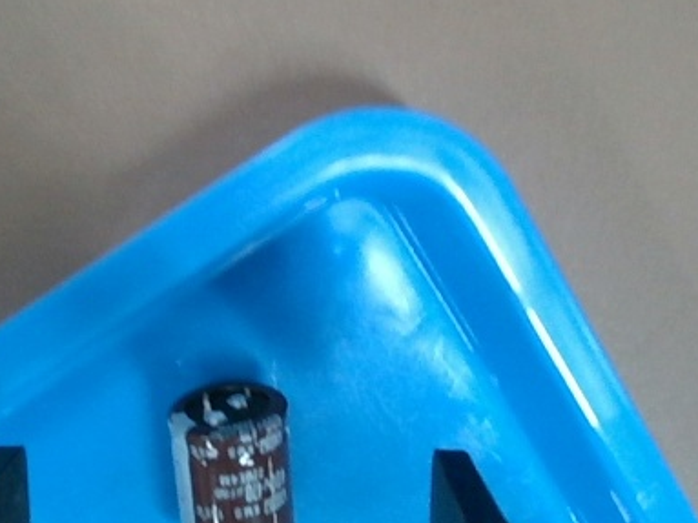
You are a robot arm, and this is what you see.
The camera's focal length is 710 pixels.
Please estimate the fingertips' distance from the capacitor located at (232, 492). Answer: 0.006m
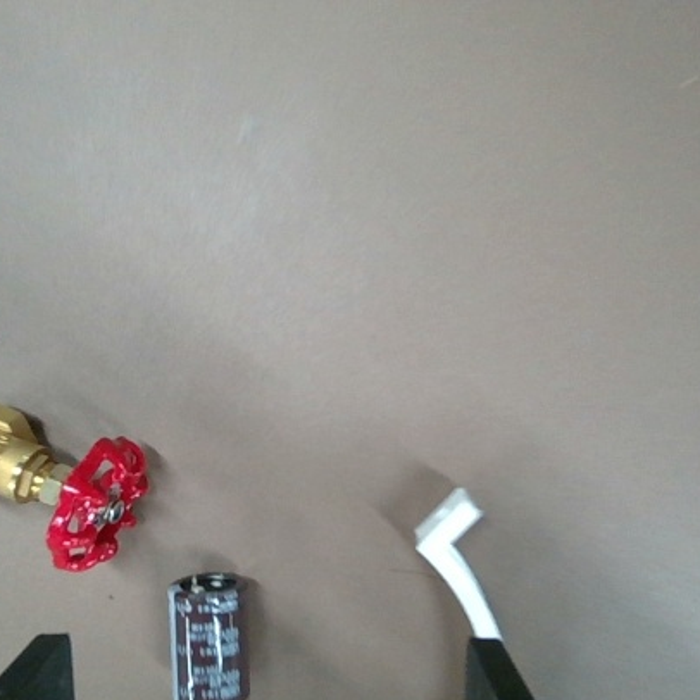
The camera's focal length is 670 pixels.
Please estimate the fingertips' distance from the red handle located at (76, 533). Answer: 0.096m
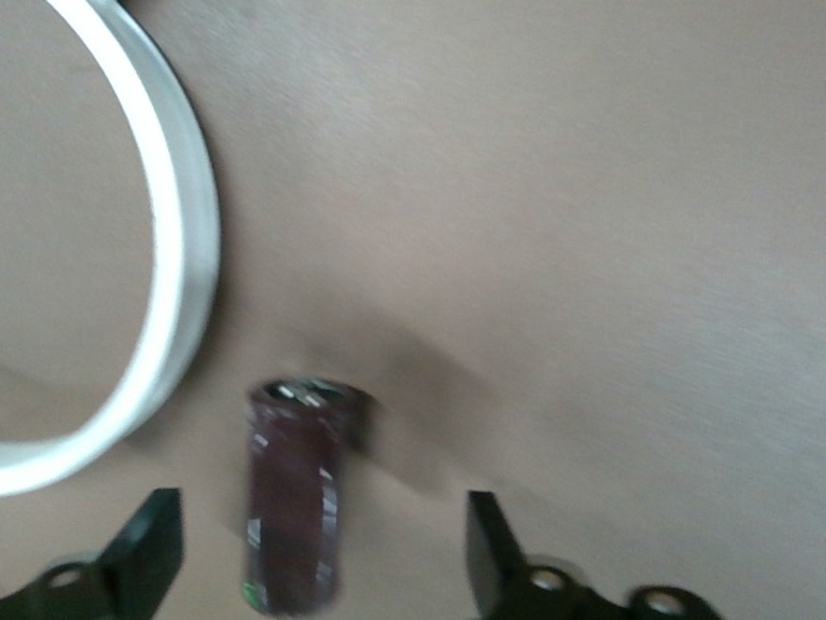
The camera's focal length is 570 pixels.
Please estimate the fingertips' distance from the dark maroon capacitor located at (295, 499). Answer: 0.015m
